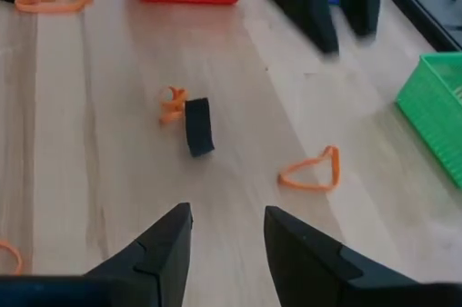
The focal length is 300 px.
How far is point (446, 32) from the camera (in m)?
0.431
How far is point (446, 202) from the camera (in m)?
0.290
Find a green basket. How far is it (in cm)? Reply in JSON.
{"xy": [444, 98], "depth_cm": 29.2}
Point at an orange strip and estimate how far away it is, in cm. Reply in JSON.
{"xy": [331, 151], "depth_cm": 28.9}
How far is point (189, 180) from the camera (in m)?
0.243
